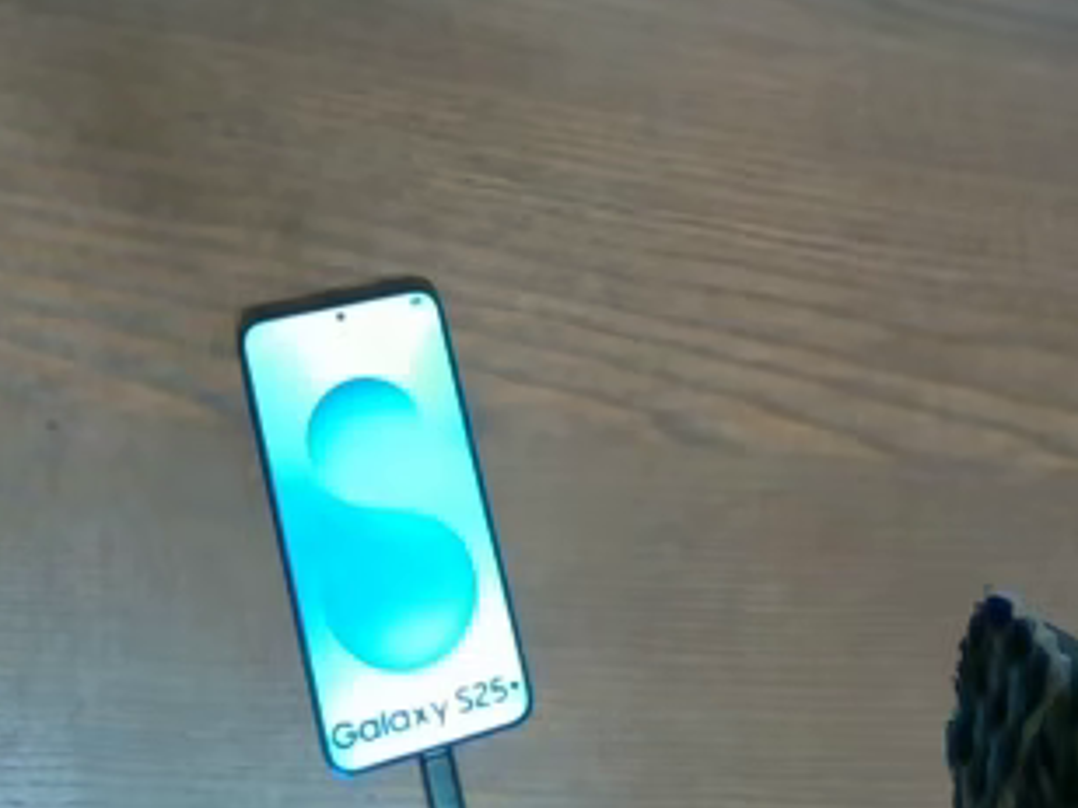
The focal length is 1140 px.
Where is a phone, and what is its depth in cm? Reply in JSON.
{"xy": [414, 655], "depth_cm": 38.9}
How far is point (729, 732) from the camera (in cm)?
42.2
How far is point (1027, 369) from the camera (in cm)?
48.8
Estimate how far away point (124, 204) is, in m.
0.404
